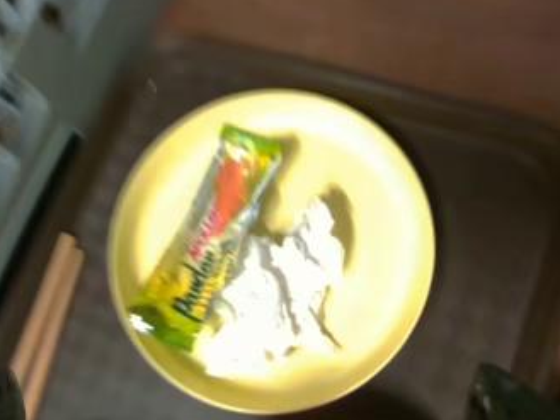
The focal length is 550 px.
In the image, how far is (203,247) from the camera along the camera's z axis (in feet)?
1.039

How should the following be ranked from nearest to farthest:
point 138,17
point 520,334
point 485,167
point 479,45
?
point 520,334 → point 485,167 → point 479,45 → point 138,17

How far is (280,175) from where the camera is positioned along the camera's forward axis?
336 millimetres

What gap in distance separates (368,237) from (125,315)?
149mm

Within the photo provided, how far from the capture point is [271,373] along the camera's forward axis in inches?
12.29

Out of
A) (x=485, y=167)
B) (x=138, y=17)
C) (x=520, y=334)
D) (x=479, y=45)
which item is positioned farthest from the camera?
(x=138, y=17)

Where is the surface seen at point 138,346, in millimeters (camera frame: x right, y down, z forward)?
(-81, 78, 310)

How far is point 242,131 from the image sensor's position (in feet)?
1.125

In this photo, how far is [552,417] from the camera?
7.5 cm

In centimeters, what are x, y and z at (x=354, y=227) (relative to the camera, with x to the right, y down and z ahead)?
(4.2, 1.0, 32.5)

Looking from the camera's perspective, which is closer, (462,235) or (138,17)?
(462,235)

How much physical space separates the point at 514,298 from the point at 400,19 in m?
0.187

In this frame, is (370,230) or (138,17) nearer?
(370,230)

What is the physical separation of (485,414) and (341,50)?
1.027 ft

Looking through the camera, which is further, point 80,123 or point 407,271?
point 80,123

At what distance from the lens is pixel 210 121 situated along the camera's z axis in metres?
0.346

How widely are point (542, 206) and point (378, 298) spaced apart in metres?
0.102

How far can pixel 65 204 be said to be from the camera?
1.179 feet

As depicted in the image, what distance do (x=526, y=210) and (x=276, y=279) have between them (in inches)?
5.66

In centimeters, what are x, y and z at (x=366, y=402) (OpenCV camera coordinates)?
(4.7, 10.5, 30.4)

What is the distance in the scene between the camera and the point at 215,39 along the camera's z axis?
0.381 meters

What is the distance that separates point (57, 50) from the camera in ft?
1.036

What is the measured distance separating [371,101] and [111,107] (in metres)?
0.174
